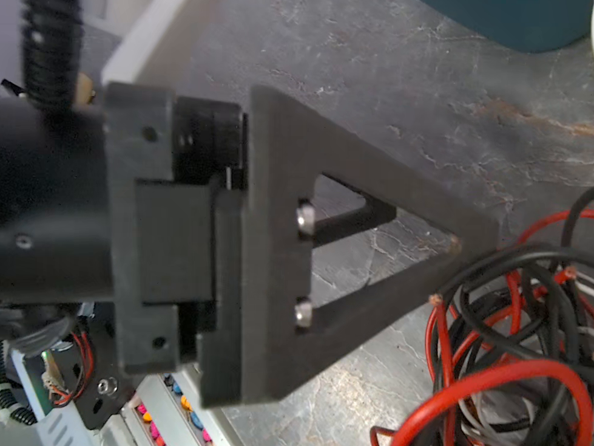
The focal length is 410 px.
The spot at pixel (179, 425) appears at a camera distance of 29.2 centimetres.
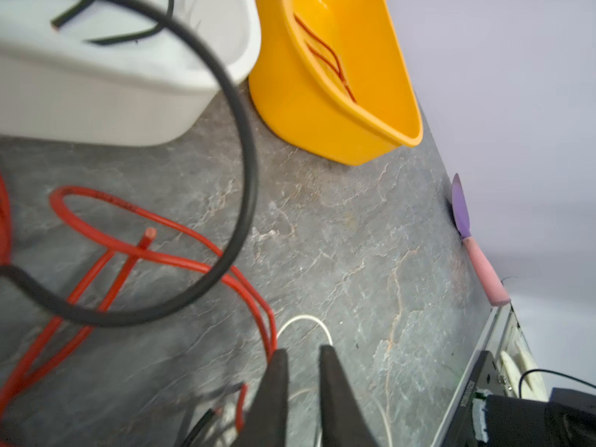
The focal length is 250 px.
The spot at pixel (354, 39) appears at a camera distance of 29.9 centimetres.
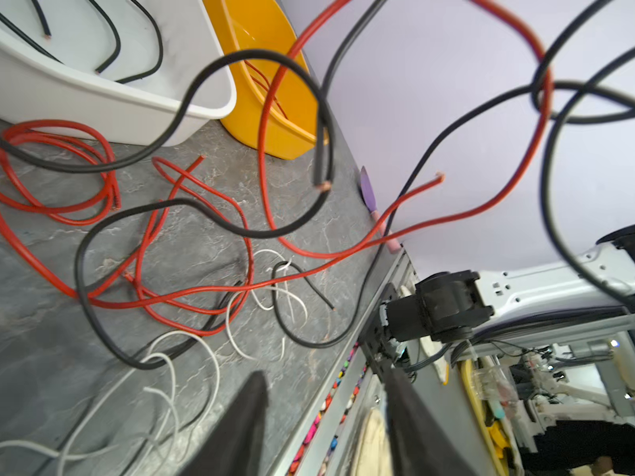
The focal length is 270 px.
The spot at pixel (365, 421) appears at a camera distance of 30.1 centimetres.
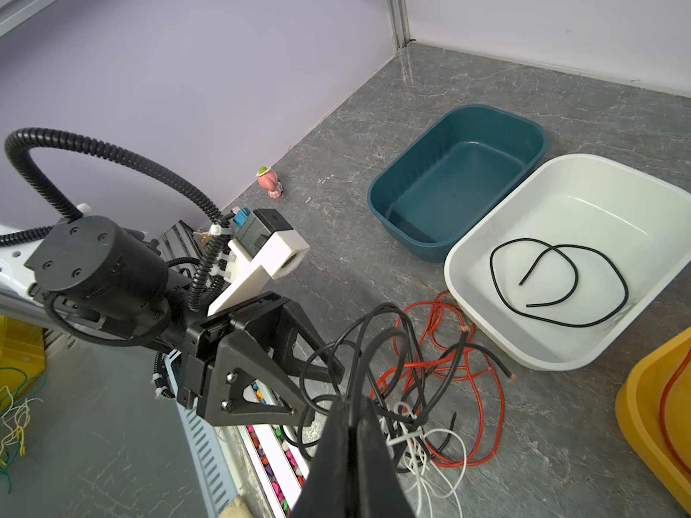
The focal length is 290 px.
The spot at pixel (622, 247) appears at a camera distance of 34.4 centimetres.
